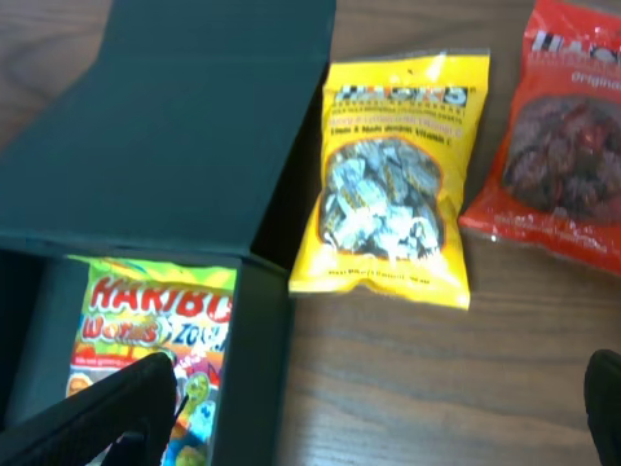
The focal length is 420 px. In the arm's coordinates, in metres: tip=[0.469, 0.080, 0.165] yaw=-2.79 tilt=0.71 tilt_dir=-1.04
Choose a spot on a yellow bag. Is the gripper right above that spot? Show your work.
Yellow bag: pixel (401, 102)
Going straight down, the gripper lands at: (414, 360)
Offset right in the image: about -0.004 m
Offset up in the image: about 0.160 m
Image right, in the arm's axes = (cos(yaw), sin(yaw)) = (cos(-2.79), sin(-2.79)) = (-0.939, -0.344)
Image up, in the arm's axes = (-sin(yaw), cos(yaw)) = (0.344, -0.939)
Move = offset right * image right + offset up * image up = -0.004 * (-0.939, -0.344) + 0.160 * (0.344, -0.939) = (0.059, -0.149) m
Target = tip + move = (0.469, 0.080) + (0.059, -0.149) = (0.528, -0.069) m
Length of the move = sqrt(0.059^2 + (-0.149)^2) = 0.160 m
Lined up (within 0.02 m)? 0.160 >= 0.02, so no
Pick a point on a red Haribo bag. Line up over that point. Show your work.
Red Haribo bag: pixel (568, 199)
Going straight down, the gripper lands at: (414, 360)
Offset right in the image: about 0.091 m
Offset up in the image: about 0.089 m
Image right, in the arm's axes = (cos(yaw), sin(yaw)) = (cos(-2.79), sin(-2.79)) = (-0.939, -0.344)
Image up, in the arm's axes = (-sin(yaw), cos(yaw)) = (0.344, -0.939)
Move = offset right * image right + offset up * image up = 0.091 * (-0.939, -0.344) + 0.089 * (0.344, -0.939) = (-0.055, -0.115) m
Target = tip + move = (0.469, 0.080) + (-0.055, -0.115) = (0.414, -0.035) m
Length of the move = sqrt((-0.055)^2 + (-0.115)^2) = 0.127 m
Lined up before the move (within 0.02 m)? 0.127 >= 0.02, so no
